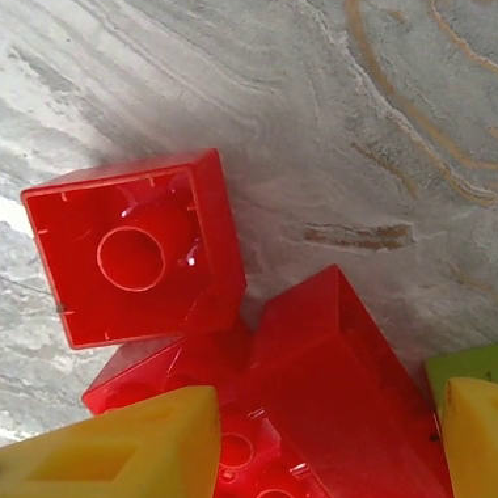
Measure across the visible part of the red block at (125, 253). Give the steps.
Actual size ≈ 3.5 cm
Endpoints: (44, 267), (236, 236)
Size in pixels = √((236 − 44)² + (267 − 236)²) = 194 px
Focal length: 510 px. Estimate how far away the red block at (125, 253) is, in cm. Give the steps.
Depth = focal length × actual size / size in pixels = 510 × 3.5 / 194 = 9.2 cm
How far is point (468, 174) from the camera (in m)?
0.110
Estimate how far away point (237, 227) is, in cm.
11.4
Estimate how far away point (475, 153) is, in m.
0.109
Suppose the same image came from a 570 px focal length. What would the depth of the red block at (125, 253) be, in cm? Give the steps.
Depth = focal length × actual size / size in pixels = 570 × 3.5 / 194 = 10.3 cm
